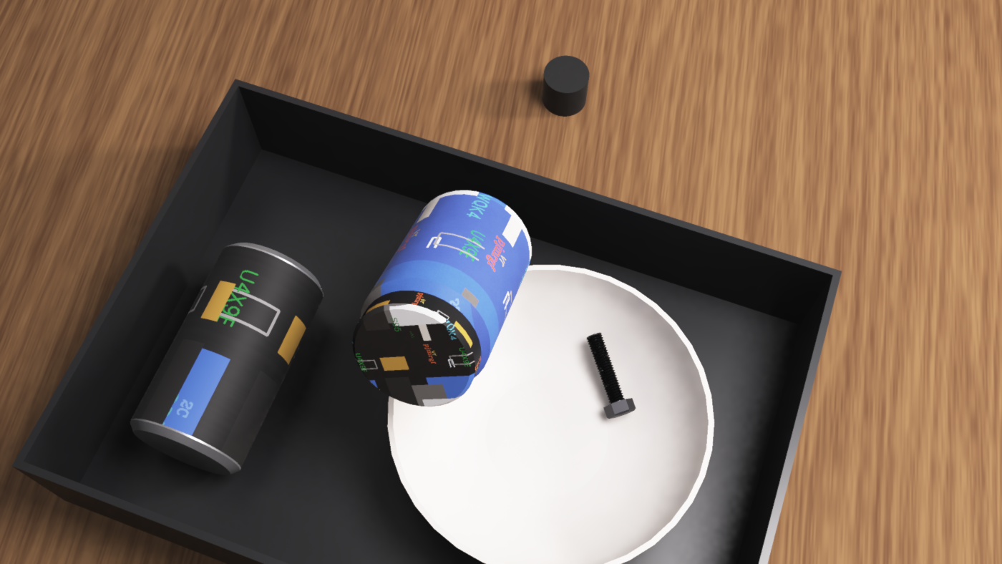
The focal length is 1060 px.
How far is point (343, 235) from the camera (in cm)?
68.8
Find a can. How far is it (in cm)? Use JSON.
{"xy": [229, 358], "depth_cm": 58.3}
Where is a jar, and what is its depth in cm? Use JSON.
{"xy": [442, 299], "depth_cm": 50.2}
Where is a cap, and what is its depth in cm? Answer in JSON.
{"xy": [565, 86], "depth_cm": 70.9}
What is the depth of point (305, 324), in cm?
62.3
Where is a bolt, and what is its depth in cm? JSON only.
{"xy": [609, 379], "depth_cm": 62.5}
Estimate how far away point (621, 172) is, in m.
0.713
